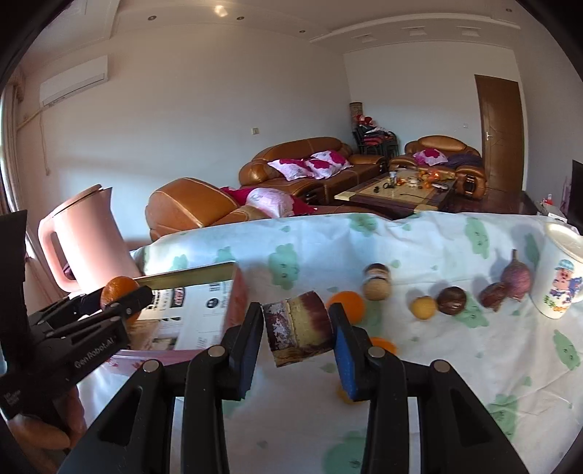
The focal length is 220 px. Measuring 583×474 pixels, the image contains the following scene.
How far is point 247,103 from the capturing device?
7.709 ft

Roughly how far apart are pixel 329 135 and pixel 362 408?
13.122ft

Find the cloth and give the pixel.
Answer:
[456,365]

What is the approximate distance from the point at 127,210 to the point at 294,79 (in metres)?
2.958

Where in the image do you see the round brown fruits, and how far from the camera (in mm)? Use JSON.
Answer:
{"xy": [452, 300], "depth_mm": 191}

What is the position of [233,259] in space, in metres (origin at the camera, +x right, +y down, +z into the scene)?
(-0.088, 0.012, 0.320)

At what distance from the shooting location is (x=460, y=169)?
7.473 ft

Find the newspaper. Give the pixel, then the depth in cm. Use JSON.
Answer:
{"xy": [197, 310], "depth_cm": 27.8}

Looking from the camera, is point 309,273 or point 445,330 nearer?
point 445,330

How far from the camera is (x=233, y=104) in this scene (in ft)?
7.310

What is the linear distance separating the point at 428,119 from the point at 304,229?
13.810ft

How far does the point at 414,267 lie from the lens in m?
0.260

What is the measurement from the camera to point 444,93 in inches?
97.13

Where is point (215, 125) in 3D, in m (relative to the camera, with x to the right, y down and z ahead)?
(-0.901, -1.449, 2.170)

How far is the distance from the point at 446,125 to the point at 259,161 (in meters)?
3.270

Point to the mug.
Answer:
(559,277)

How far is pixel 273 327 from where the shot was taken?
0.321ft

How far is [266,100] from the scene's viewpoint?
2.518 m

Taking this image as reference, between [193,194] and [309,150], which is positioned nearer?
[193,194]

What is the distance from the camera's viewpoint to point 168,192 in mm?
1172
